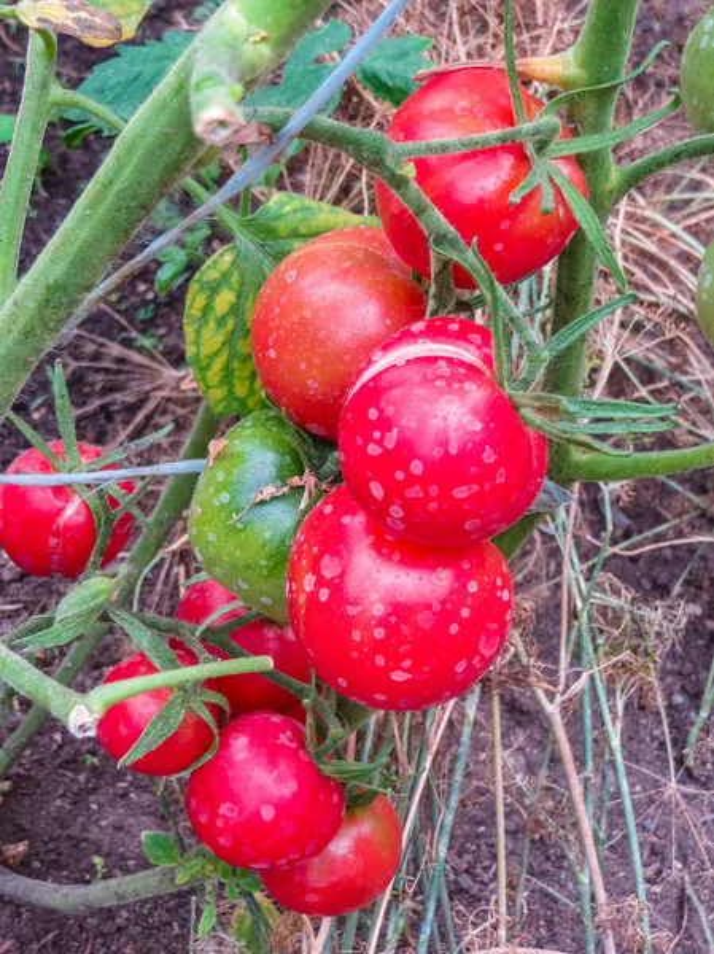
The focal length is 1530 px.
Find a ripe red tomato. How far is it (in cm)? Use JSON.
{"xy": [439, 444], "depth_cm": 37.3}
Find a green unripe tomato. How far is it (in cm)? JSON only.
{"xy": [247, 515], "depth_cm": 48.5}
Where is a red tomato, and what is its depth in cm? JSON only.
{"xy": [393, 609], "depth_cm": 40.2}
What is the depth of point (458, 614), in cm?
40.4
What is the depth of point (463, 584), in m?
0.41
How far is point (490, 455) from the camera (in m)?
0.37
